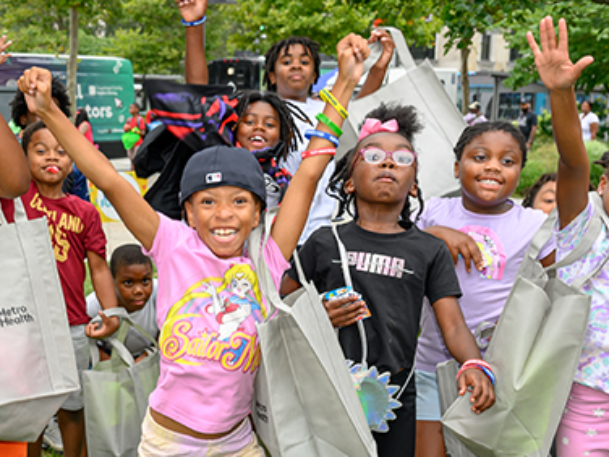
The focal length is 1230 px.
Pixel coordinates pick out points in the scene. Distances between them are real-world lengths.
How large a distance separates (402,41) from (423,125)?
0.33 m

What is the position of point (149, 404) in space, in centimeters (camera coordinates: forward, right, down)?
(329, -41, 47)

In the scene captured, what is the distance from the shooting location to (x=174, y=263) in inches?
126

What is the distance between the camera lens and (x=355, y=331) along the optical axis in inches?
141

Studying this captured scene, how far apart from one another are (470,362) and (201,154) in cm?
92

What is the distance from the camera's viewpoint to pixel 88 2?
71.8 ft

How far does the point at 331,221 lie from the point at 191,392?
1044 mm

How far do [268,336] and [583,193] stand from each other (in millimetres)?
1228

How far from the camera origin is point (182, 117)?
14.9 feet

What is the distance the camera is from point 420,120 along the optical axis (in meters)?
4.71

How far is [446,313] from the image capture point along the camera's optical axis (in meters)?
3.56

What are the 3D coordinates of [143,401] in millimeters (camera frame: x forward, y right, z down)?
(3549, -463, 501)

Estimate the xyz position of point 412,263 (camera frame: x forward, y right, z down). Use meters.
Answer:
(3.55, 0.29, 0.10)

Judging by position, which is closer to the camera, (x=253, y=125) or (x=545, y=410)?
(x=545, y=410)

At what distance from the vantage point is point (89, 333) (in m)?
3.56

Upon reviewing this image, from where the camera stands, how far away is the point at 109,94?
24560 millimetres

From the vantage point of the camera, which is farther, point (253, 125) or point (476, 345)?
point (253, 125)

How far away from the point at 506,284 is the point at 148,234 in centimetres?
126

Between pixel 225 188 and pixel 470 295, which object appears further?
pixel 470 295

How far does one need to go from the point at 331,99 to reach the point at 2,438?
124 cm

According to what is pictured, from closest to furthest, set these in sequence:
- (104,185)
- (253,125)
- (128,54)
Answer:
(104,185), (253,125), (128,54)

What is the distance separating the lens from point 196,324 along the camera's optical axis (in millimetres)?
3190

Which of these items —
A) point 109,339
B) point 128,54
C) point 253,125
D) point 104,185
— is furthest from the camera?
point 128,54
